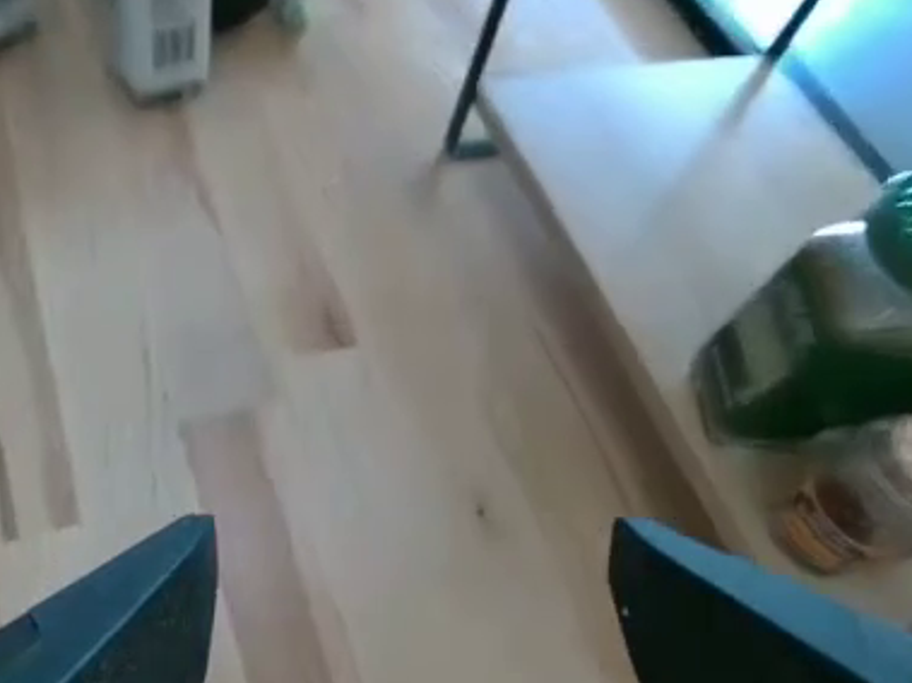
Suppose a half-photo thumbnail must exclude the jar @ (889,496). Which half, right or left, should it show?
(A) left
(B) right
(A) left
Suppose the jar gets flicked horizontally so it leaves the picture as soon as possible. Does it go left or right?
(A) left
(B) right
(B) right
